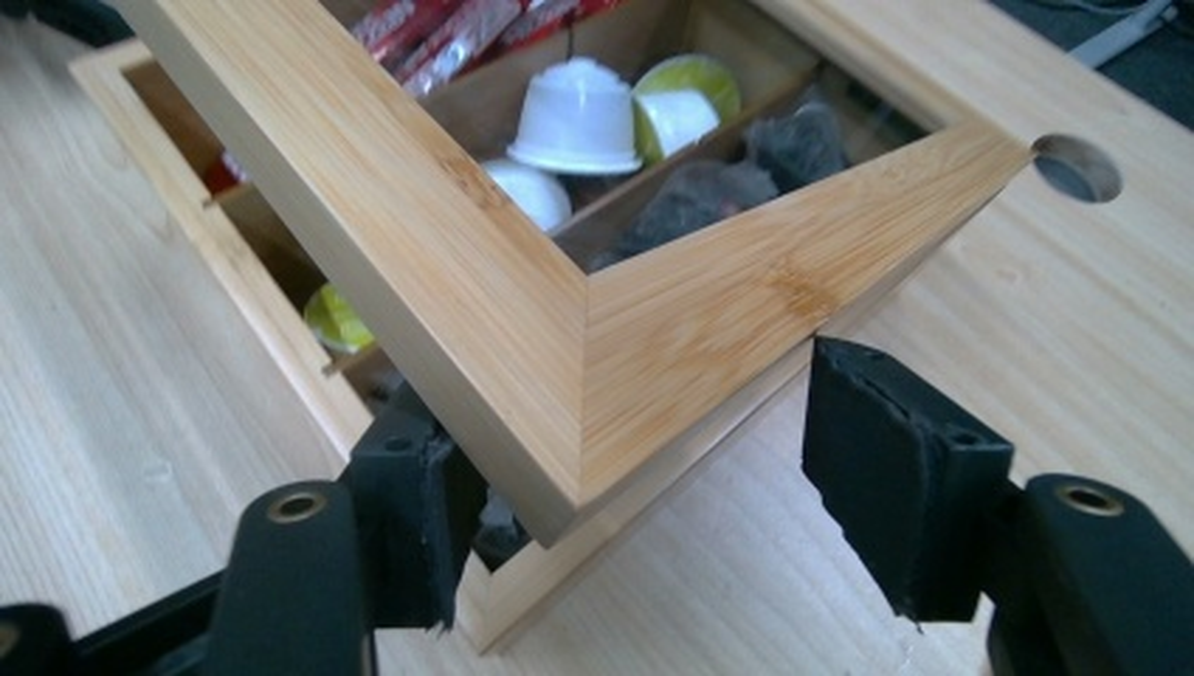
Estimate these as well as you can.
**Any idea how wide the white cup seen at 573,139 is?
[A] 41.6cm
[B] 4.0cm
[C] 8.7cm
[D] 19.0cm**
B

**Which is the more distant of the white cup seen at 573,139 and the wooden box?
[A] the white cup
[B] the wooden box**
A

